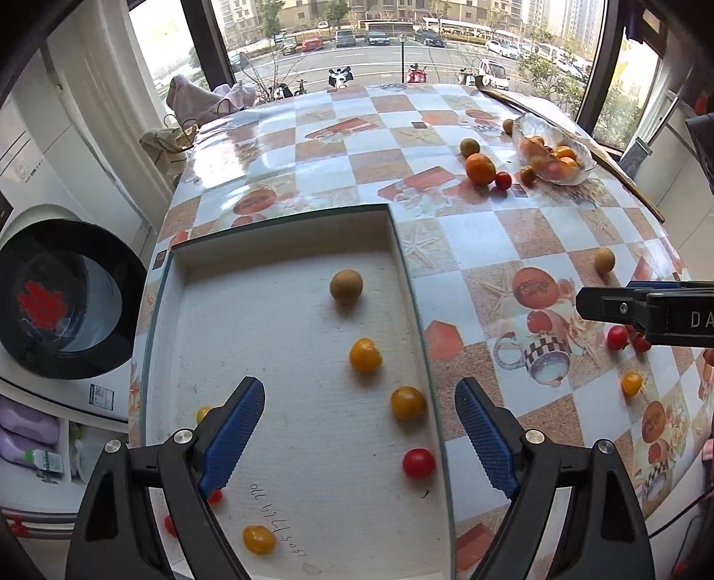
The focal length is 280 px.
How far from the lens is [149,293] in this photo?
24.0cm

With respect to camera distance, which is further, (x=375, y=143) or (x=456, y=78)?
(x=456, y=78)

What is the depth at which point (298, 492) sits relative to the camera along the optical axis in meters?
0.150

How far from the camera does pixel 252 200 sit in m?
0.283

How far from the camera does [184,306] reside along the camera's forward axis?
0.224 metres

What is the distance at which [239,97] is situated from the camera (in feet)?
1.933

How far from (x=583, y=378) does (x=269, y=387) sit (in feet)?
0.834

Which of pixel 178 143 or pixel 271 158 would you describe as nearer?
pixel 271 158

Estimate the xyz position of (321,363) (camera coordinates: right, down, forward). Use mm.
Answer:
(-27, 41, 191)

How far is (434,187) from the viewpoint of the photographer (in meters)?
0.271

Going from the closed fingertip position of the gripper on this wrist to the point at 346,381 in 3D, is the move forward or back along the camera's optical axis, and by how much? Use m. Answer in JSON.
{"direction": "forward", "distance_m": 0.054}

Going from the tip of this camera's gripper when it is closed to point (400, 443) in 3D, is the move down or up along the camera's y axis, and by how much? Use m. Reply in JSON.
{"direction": "down", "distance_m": 0.056}

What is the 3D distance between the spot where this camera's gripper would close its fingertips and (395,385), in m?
0.060

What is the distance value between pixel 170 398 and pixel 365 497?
0.175 m

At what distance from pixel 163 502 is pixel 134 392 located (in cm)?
11.2

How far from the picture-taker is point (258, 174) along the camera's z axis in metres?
0.307

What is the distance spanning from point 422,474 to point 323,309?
0.453 ft

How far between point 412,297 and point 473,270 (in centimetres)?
8.1

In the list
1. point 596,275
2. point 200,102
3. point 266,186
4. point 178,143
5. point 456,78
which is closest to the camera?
point 596,275

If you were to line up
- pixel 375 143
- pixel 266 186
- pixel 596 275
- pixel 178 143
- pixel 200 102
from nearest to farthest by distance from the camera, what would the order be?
pixel 596 275 → pixel 266 186 → pixel 375 143 → pixel 200 102 → pixel 178 143

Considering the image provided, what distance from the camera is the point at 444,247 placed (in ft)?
0.767

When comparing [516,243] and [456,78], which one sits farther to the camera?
[456,78]

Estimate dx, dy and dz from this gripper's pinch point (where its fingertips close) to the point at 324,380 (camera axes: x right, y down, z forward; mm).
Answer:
(-24, 17, 55)

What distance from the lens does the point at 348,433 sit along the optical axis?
168 mm

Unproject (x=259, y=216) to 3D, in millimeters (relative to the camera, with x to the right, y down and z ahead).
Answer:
(-107, -95, 269)

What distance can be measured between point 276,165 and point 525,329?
33.4 cm

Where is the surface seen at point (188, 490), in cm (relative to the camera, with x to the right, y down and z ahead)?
(-4.2, 4.5, 4.6)
